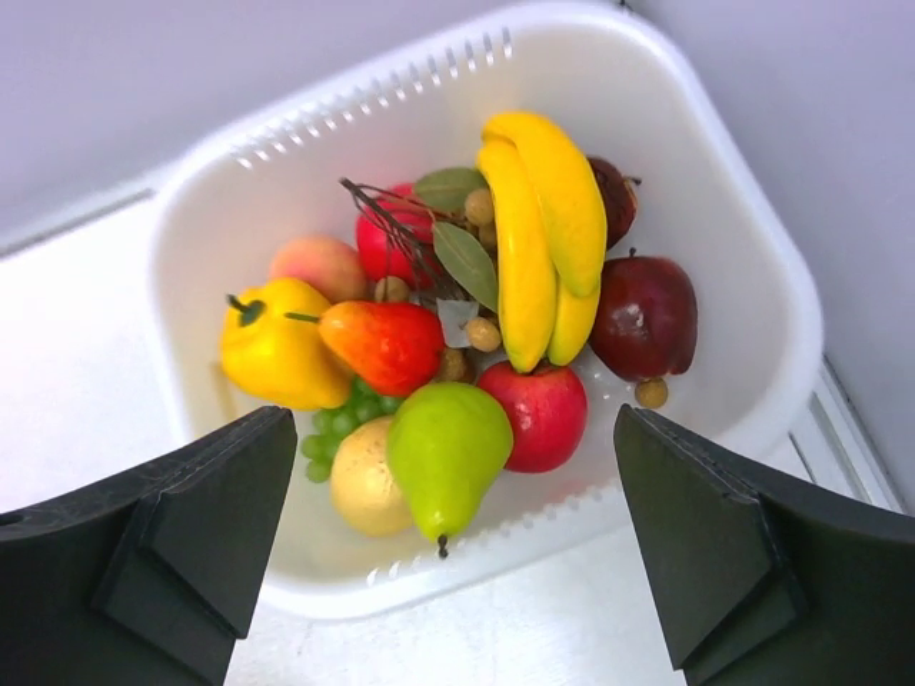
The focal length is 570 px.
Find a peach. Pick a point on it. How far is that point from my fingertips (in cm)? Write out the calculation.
Where the fingertips would meet: at (443, 412), depth ≈ 14.9 cm
Peach: at (323, 265), depth ≈ 39.5 cm
Forward = object depth - fingertip depth = 39.5 - 14.9 = 24.6 cm
Right of the fingertips ≈ -8.9 cm
Down from the fingertips ≈ -7.2 cm
Total distance = √(forward² + right² + down²) = √(24.6² + (-8.9)² + (-7.2)²) = 27.1 cm
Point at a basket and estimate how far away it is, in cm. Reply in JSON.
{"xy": [551, 512], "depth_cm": 27.0}
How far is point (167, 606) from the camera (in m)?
0.086
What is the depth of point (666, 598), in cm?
11.6
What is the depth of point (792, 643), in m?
0.072
